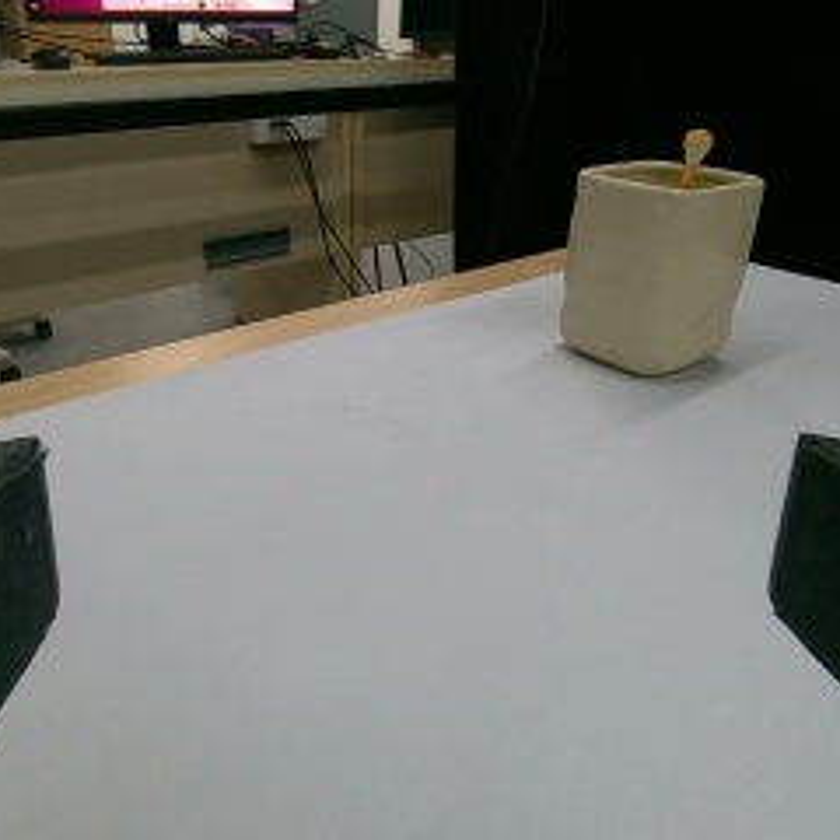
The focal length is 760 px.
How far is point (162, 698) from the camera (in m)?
0.233
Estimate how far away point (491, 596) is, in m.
0.273
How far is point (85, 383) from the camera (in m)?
0.491
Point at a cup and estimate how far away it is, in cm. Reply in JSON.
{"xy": [659, 236], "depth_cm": 39.9}
